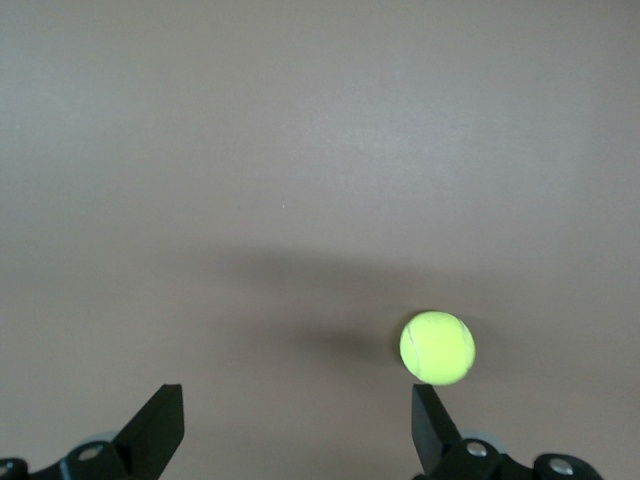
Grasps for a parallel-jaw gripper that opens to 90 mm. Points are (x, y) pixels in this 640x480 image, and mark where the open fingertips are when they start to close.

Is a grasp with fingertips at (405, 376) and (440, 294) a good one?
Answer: Yes

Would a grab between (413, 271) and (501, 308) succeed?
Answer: No

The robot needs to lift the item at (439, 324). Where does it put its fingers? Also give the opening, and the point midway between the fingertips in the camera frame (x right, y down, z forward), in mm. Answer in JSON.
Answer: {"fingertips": [[390, 357], [477, 323]], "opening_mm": 86, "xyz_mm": [103, 90, 361]}

